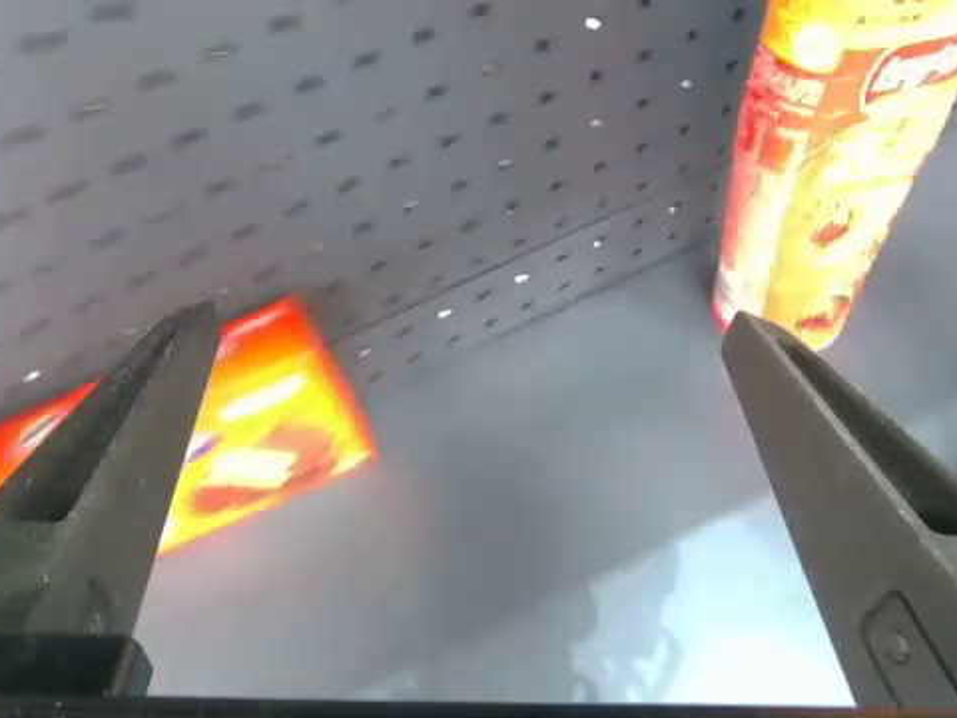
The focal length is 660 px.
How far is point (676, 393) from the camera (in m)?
0.359
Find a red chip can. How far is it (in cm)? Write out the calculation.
Location: (836, 162)
Endpoints: (737, 132), (914, 179)
Span in the image = √((914 - 737)² + (179 - 132)²) = 183 px
Real span ≈ 7.2 cm
Depth = focal length × real span / span in the image = 660 × 7.2 / 183 = 26.0 cm
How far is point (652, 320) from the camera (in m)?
0.392
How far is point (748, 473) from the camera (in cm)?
32.4
